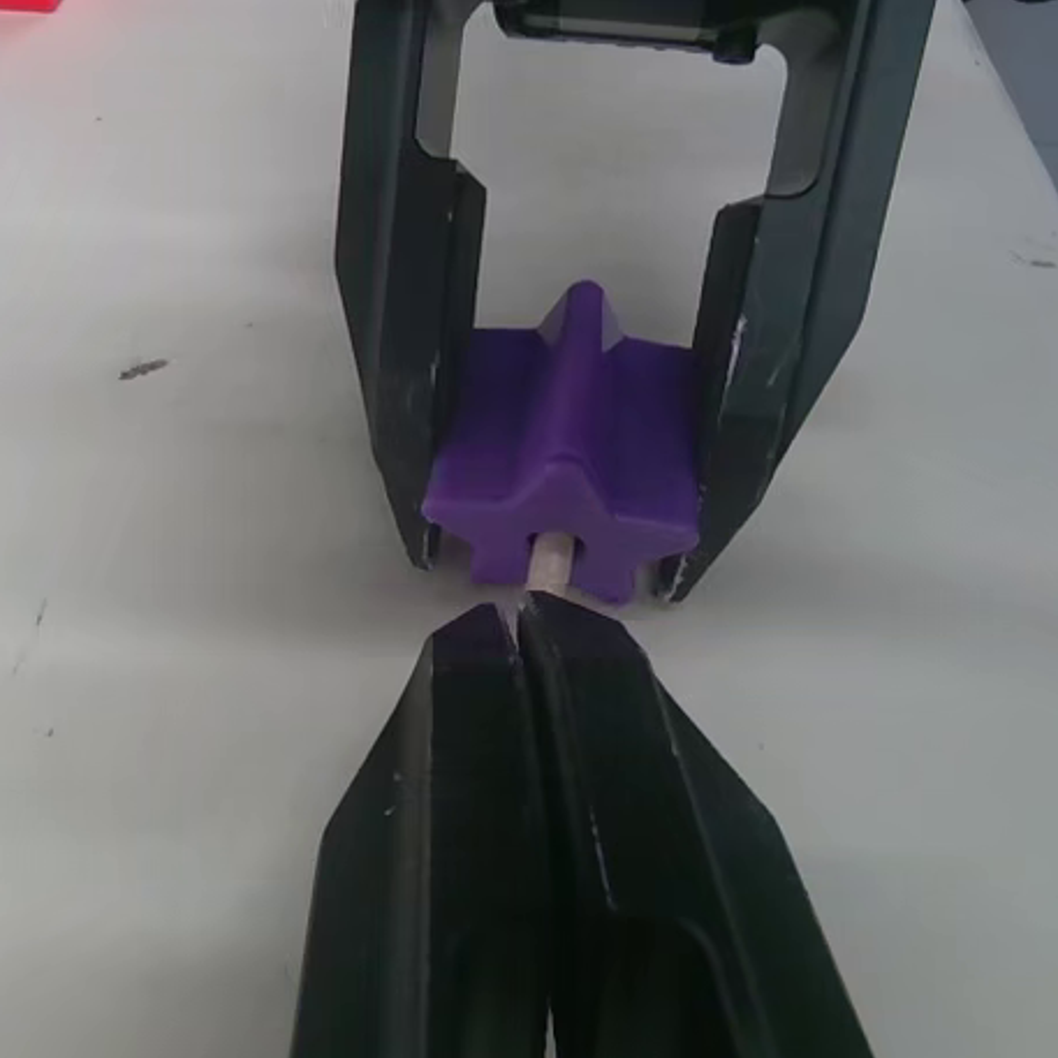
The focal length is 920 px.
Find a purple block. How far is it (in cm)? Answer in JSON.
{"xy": [570, 466], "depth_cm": 10.5}
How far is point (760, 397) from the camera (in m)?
0.106
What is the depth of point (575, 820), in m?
0.062
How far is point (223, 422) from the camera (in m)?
0.146
